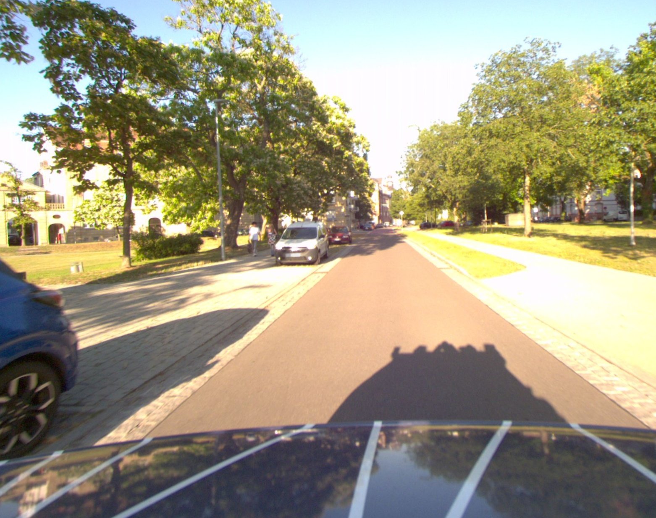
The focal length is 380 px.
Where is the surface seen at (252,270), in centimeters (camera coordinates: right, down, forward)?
(-269, 38, 1490)

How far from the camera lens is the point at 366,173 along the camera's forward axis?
159ft

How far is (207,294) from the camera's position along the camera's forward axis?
10.2 meters

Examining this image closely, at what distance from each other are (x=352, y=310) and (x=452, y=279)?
14.7ft

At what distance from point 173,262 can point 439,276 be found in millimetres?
11166

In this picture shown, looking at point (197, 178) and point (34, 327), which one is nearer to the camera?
point (34, 327)

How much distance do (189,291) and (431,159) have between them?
107 feet

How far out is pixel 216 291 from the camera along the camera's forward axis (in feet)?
34.4

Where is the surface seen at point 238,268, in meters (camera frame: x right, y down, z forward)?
(-3.30, 0.33, 15.42)

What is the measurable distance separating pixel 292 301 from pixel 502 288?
5032 mm

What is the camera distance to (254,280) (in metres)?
12.5

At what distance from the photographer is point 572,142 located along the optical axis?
55.6ft

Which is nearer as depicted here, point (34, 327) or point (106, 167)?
point (34, 327)

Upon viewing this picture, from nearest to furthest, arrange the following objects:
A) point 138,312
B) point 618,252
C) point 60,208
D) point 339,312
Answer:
point 339,312
point 138,312
point 618,252
point 60,208

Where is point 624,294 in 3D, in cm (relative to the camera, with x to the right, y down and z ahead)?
(589, 72, 693)

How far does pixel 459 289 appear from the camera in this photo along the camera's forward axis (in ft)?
30.3

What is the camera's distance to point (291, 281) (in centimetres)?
1209

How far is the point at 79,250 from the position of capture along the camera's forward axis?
5182cm

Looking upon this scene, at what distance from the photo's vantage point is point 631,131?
11.3 meters

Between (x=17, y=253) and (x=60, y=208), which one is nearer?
(x=17, y=253)

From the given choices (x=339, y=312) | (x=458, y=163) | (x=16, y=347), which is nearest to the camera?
(x=16, y=347)

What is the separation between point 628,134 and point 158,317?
15177 millimetres

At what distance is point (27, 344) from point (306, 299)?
6.31 meters
